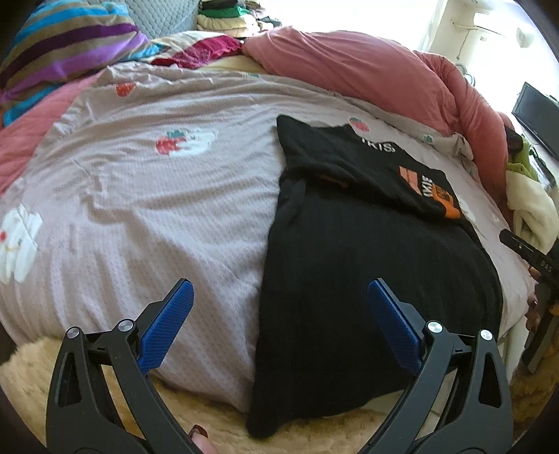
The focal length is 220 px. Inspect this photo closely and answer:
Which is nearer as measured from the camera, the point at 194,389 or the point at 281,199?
the point at 194,389

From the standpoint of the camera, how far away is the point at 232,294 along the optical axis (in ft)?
0.452

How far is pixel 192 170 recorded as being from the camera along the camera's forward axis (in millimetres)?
242

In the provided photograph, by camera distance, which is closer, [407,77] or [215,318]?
[215,318]

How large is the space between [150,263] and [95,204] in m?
0.123

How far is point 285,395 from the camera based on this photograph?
10.9 cm

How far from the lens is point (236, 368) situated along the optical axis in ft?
0.390

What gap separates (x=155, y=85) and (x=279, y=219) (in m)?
0.432

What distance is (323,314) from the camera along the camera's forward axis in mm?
145

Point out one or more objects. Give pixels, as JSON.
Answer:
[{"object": "pale fluffy rug", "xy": [42, 370]}]

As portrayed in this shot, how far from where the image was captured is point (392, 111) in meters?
0.539

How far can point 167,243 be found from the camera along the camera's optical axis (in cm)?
14.6

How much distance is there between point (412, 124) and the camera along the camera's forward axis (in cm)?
51.5

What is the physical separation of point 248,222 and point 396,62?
66.0 centimetres

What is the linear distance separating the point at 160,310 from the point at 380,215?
0.253 m

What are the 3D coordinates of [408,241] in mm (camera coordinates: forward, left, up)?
(228, -158, -23)

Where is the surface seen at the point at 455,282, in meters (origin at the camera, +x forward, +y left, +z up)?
(0.203, -0.231, -0.078)

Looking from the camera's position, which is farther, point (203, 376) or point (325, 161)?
point (325, 161)
